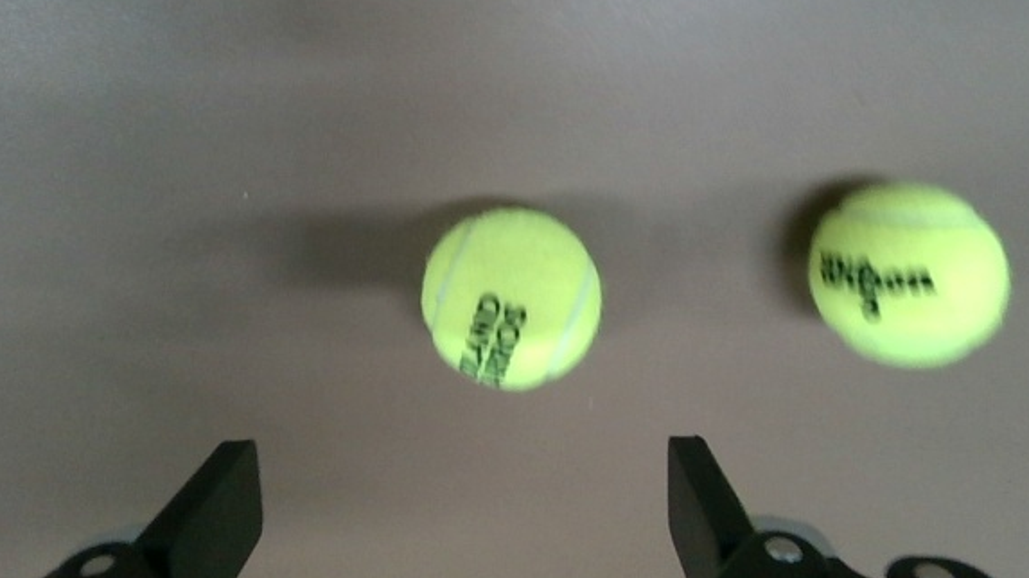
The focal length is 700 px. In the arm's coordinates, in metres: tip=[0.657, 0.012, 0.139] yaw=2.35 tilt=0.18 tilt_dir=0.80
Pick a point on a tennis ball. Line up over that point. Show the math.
Tennis ball: pixel (512, 286)
Spot straight below the gripper: (475, 311)
Gap right in the image: about 0.013 m
Gap up in the image: about 0.009 m
Image right, in the arm's axes = (cos(yaw), sin(yaw)) = (cos(2.35), sin(2.35)) = (-0.703, 0.711)
Image up, in the arm's axes = (-sin(yaw), cos(yaw)) = (-0.711, -0.703)
Move = gap right * image right + gap up * image up = 0.013 * (-0.703, 0.711) + 0.009 * (-0.711, -0.703) = (-0.016, 0.003) m
New position = tip + move = (0.657, 0.012) + (-0.016, 0.003) = (0.641, 0.015) m
Distance to move = sqrt((-0.016)^2 + 0.003^2) = 0.016 m
Lined up before the move (within 0.02 m)? 0.016 < 0.02, so yes
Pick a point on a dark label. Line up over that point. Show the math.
Dark label: pixel (843, 271)
Spot straight below the gripper: (475, 311)
Gap right in the image: about 0.133 m
Gap up in the image: about 0.005 m
Image right, in the arm's axes = (cos(yaw), sin(yaw)) = (cos(2.35), sin(2.35)) = (-0.703, 0.711)
Image up, in the arm's axes = (-sin(yaw), cos(yaw)) = (-0.711, -0.703)
Move = gap right * image right + gap up * image up = 0.133 * (-0.703, 0.711) + 0.005 * (-0.711, -0.703) = (-0.097, 0.091) m
New position = tip + move = (0.657, 0.012) + (-0.097, 0.091) = (0.560, 0.103) m
Distance to move = sqrt((-0.097)^2 + 0.091^2) = 0.133 m
Lined up before the move (within 0.02 m)? 0.133 >= 0.02, so no
